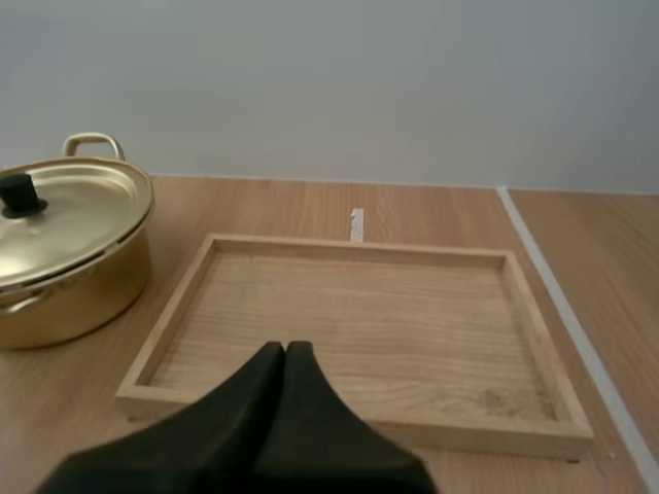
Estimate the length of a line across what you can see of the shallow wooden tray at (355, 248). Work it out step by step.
Real span ≈ 26.2 cm
Edges: (153, 326), (561, 357)
Span in pixels = √((561 − 153)² + (357 − 326)²) = 409 px
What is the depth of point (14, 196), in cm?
26.7
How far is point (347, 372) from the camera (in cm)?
25.5
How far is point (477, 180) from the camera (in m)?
0.460
